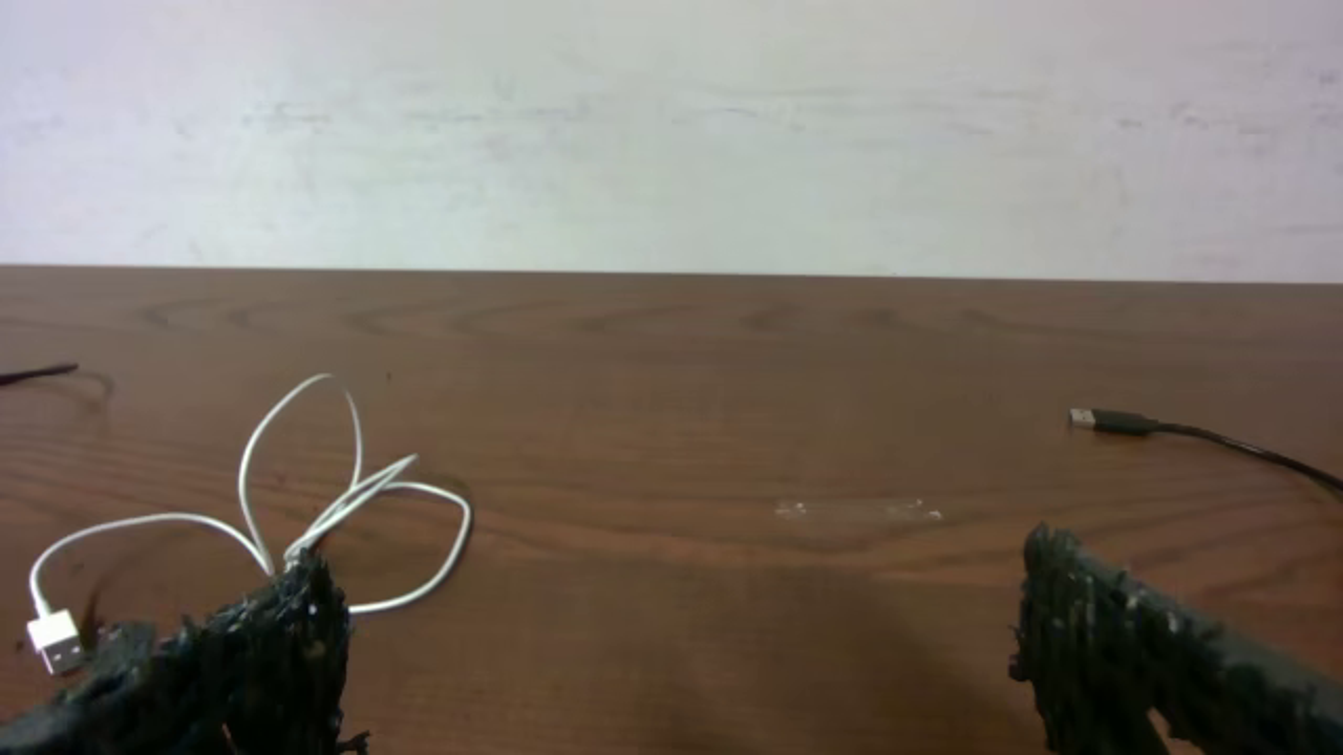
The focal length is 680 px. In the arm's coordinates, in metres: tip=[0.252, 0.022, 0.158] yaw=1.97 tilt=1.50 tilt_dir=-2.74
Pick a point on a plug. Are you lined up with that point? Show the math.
Plug: at (53, 632)
Spot straight below the gripper: below the picture
Error right in the picture ≈ -0.262 m
Error up in the picture ≈ 0.127 m
Picture right, in the arm's axes = (cos(yaw), sin(yaw)) = (cos(1.97), sin(1.97)) = (-0.389, 0.921)
Picture up, in the arm's axes = (-sin(yaw), cos(yaw)) = (-0.921, -0.389)
Move = error right × picture right + error up × picture up = -0.262 × (-0.389, 0.921) + 0.127 × (-0.921, -0.389) = (-0.015, -0.291) m
New position = tip + move = (0.252, 0.022) + (-0.015, -0.291) = (0.237, -0.269) m
Length of the move = √((-0.015)² + (-0.291)²) = 0.291 m
Lined up (within 0.02 m)? 0.291 ≥ 0.02, so no
